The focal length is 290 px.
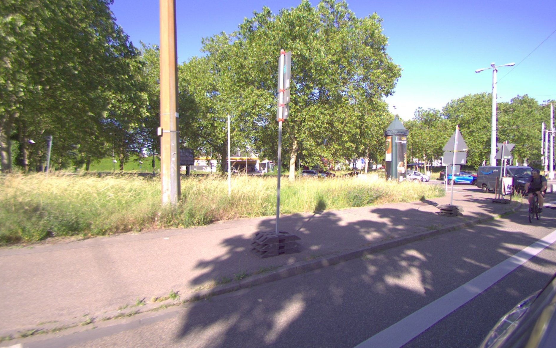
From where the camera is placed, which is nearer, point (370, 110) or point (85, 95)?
point (85, 95)

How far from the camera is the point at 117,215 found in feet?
20.6

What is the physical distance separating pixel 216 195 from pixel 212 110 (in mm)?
23380

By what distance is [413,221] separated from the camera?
838cm

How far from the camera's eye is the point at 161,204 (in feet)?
23.4

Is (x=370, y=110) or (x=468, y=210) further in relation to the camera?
(x=370, y=110)

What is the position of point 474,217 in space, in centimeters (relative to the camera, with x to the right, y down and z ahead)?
(633, 135, 959)

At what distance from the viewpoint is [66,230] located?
5.78 meters

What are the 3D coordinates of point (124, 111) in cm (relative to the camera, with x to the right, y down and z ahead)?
(-877, -341, 1671)

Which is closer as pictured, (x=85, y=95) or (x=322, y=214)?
(x=322, y=214)

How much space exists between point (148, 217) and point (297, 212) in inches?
173

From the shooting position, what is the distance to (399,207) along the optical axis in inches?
441

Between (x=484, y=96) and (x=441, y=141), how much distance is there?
2601cm

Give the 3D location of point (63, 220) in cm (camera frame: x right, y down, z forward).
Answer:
(-416, 87, 568)

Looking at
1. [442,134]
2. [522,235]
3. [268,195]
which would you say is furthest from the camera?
[442,134]

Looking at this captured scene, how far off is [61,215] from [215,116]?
1040 inches

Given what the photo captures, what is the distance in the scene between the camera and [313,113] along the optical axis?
25.3 m

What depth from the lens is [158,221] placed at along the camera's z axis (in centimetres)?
686

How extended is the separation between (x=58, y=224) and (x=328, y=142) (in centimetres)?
2602

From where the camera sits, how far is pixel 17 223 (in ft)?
17.6

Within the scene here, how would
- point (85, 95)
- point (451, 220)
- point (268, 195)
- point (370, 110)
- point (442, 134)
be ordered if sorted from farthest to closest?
point (442, 134)
point (370, 110)
point (85, 95)
point (268, 195)
point (451, 220)

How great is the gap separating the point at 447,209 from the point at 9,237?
38.4 feet

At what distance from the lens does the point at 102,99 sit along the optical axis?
50.9 ft
